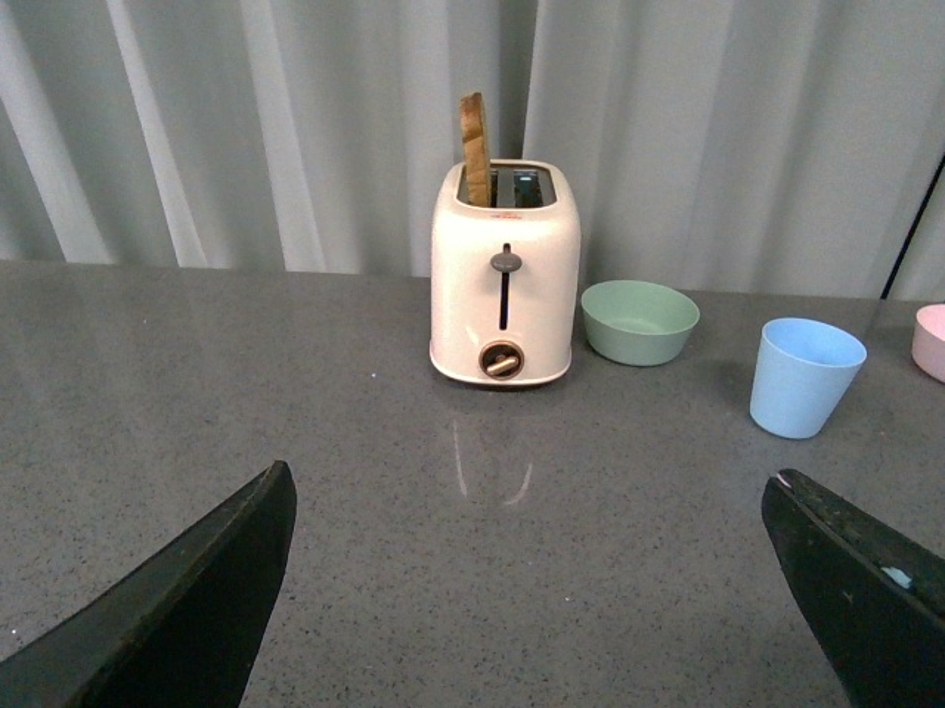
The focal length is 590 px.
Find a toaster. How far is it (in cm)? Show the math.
Location: (504, 258)
Edge pixels: (431, 271), (577, 273)
Size in pixels = √((577 - 431)² + (273 - 271)²) = 146 px
Real size ≈ 12.3 cm
Distance = focal length · real size / size in pixels = 590 · 12.3 / 146 = 49.7 cm
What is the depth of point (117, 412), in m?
0.521
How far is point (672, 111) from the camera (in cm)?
63.7
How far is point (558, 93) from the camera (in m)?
0.639
